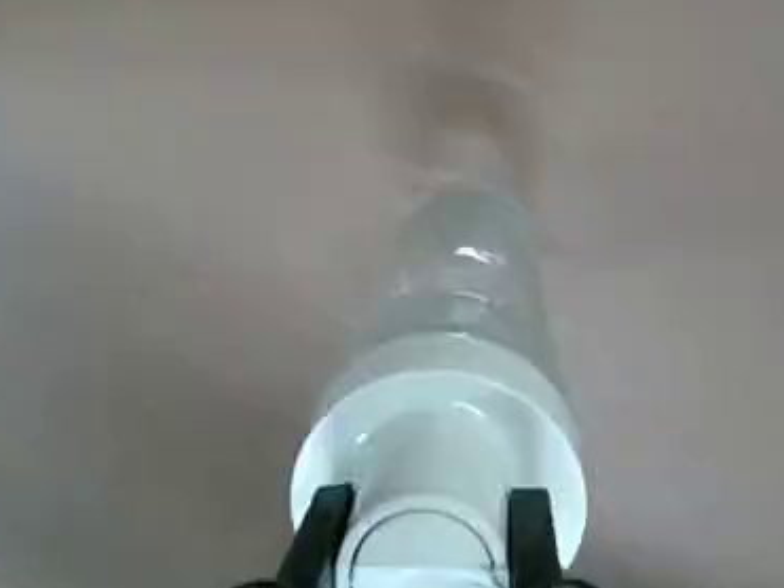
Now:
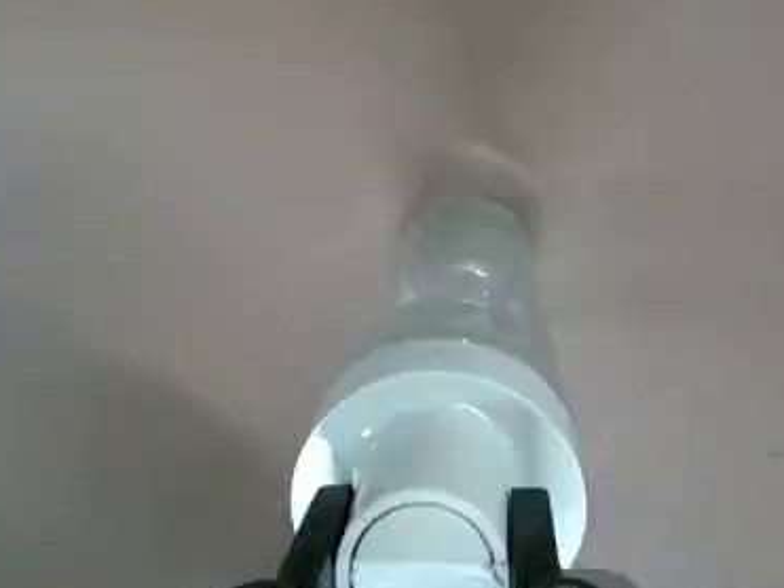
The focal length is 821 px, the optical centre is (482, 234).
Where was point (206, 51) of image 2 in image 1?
[195, 74]
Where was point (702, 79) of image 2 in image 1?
[648, 51]
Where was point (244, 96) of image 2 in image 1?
[234, 111]
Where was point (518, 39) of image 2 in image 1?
[476, 32]
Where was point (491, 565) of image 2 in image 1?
moved
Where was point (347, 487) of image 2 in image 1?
on the gripper
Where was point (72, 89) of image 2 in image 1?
[80, 121]
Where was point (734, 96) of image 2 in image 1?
[678, 63]
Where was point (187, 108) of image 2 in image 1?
[185, 127]
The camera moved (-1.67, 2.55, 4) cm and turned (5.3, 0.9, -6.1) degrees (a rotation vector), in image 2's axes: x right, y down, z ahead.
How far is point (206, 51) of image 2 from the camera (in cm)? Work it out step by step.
In image 1: (195, 74)
Lens distortion: small
With the camera's turn undone = (195, 74) rotated by (-5.3, -0.9, 6.1) degrees = (199, 121)
Shift in y = 121 - 51 = 70 px
Pixels from centre = 121 - 234 = -113 px
Depth = (focal length * move down - pixels from centre * move ahead) / shift = (821 * 2.55 - (-113) * 4) / 70 = (2093.55 - (-452)) / 70 = 2545.55 / 70 = 36.4 cm
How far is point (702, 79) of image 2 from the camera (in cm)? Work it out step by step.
In image 1: (648, 51)
Lens distortion: small
With the camera's turn undone = (648, 51) rotated by (-5.3, -0.9, 6.1) degrees = (646, 147)
Shift in y = 147 - 79 = 68 px
Pixels from centre = 147 - 234 = -87 px
Depth = (focal length * move down - pixels from centre * move ahead) / shift = (821 * 2.55 - (-87) * 4) / 68 = (2093.55 - (-348)) / 68 = 2441.55 / 68 = 35.9 cm
